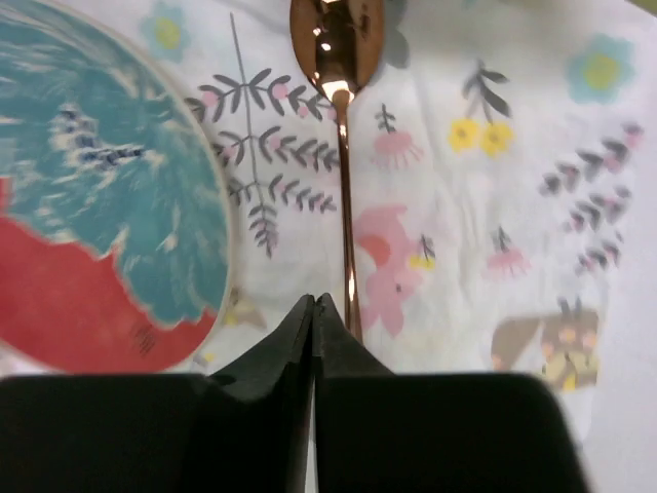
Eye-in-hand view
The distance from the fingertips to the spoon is 11.2 cm.
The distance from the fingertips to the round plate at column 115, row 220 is 14.3 cm.
